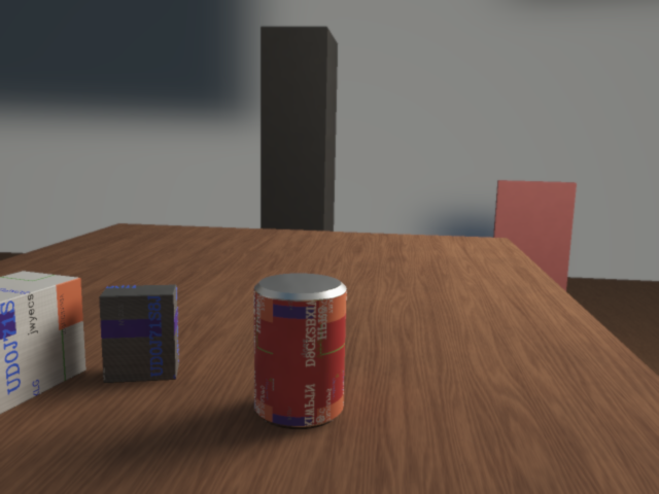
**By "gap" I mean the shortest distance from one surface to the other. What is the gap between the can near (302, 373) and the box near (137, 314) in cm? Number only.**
9.3

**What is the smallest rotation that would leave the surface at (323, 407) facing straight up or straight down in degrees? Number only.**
90

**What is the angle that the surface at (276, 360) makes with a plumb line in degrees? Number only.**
0

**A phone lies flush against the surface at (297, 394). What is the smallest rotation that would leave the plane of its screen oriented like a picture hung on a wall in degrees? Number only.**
0

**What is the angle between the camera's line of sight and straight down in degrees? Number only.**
79

